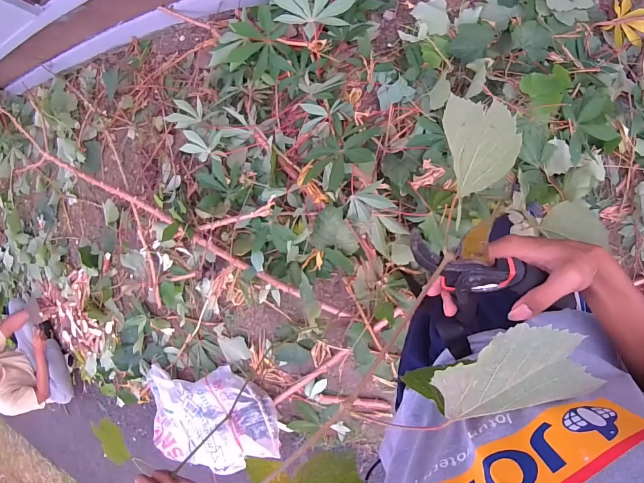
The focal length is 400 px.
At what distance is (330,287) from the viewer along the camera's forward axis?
1.444m

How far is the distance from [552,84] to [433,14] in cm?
50.7

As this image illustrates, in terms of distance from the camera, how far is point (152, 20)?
4.698 feet

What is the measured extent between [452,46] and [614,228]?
2.943 feet

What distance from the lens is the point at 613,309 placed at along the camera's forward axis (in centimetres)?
29.6

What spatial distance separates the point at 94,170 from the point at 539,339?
82.55 inches

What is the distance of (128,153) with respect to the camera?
1703 millimetres

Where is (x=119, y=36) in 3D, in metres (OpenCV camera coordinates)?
(-1.010, -0.909, 1.508)

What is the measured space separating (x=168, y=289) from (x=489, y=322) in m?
1.557

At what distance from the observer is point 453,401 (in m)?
0.215

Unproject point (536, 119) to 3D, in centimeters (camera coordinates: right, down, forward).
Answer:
(68.4, -39.5, 109.9)

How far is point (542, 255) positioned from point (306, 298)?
2.814 ft

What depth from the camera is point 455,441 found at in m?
0.266

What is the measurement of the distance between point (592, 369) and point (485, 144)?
0.228 m

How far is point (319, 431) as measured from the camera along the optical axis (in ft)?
4.999

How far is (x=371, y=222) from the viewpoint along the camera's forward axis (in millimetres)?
1320

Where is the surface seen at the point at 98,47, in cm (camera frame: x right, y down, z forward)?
(-117.4, -90.3, 157.2)

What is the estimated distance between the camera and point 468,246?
26.2cm
